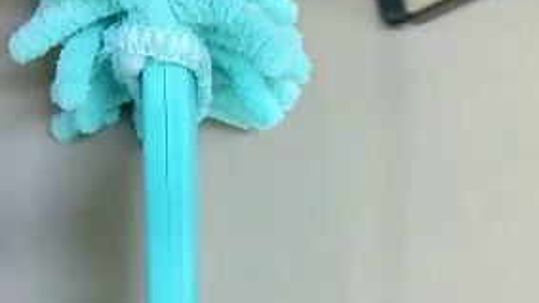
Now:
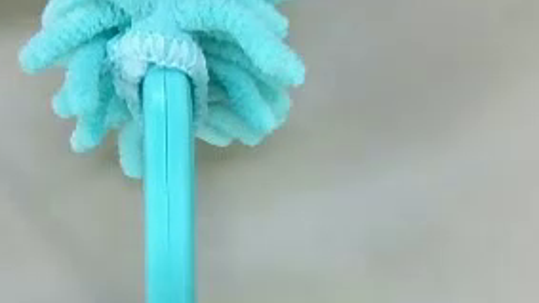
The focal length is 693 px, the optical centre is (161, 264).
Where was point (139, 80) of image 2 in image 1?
moved
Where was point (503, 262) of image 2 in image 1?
out of view
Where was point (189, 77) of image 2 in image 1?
moved
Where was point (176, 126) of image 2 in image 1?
moved
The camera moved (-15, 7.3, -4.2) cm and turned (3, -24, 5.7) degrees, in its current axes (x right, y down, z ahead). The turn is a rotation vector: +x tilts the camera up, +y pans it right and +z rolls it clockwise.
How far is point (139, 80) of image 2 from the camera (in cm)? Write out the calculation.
Same point in image 1: it moved, so can't triangulate
Depth by eye: about 13.6 cm
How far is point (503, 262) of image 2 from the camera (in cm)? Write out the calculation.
Same point in image 1: out of view, so can't triangulate
Depth by eye: about 22.0 cm
